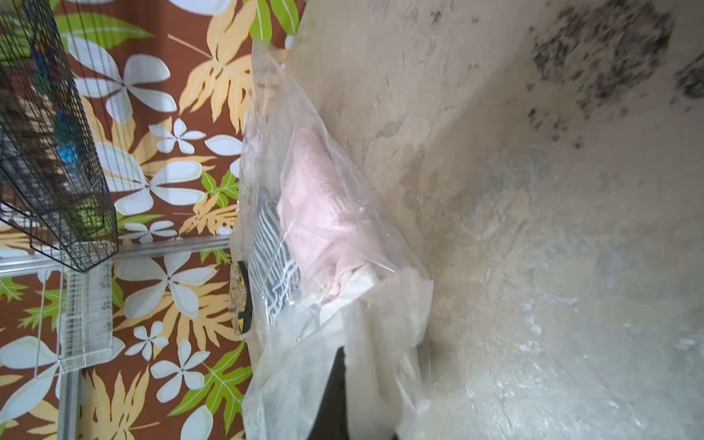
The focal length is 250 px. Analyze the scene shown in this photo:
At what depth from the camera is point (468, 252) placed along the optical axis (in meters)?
0.196

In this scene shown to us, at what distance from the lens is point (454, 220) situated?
8.01 inches

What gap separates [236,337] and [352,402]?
3.064ft

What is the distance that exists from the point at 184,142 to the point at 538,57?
0.622m

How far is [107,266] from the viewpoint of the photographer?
63.9 centimetres

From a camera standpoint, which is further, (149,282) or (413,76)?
(149,282)

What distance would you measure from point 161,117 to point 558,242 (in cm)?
62.3

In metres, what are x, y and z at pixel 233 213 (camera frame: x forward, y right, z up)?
(0.852, -0.405, 0.019)

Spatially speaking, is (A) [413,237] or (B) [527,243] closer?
(B) [527,243]

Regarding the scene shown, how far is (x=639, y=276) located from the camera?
126mm

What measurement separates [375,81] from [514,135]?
0.154 meters

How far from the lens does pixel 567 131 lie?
0.471ft

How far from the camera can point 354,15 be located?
11.10 inches

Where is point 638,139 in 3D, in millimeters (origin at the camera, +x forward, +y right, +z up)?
(123, 144, 37)

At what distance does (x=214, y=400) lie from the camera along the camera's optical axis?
742 mm

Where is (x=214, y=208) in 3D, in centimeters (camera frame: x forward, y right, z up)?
(79.0, -43.6, 3.2)

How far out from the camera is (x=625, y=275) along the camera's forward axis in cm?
13.0

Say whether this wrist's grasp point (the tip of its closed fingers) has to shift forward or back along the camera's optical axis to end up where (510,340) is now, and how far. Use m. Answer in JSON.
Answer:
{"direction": "forward", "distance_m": 0.081}

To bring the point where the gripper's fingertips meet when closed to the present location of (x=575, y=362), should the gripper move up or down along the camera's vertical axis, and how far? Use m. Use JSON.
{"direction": "down", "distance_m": 0.030}

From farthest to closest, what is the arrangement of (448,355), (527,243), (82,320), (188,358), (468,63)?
(188,358), (82,320), (448,355), (468,63), (527,243)

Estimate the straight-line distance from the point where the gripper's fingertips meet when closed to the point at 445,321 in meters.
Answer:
0.151

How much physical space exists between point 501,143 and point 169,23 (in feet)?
1.547

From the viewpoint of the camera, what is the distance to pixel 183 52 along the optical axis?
39.9 cm

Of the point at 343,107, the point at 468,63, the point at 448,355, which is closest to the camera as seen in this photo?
the point at 468,63

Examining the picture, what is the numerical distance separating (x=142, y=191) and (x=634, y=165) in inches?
32.58

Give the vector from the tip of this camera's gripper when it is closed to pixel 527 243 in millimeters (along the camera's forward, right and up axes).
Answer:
(69, 117, 36)
